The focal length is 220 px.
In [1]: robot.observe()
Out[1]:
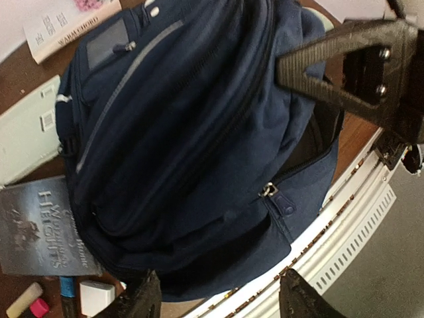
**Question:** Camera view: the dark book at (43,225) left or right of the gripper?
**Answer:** left

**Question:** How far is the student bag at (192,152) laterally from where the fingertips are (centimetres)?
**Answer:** 1.3 centimetres to the left

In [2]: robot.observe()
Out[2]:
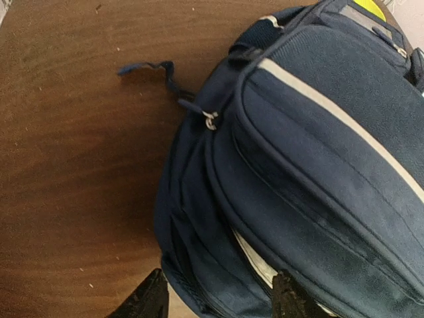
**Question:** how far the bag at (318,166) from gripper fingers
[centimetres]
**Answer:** 7.2 centimetres

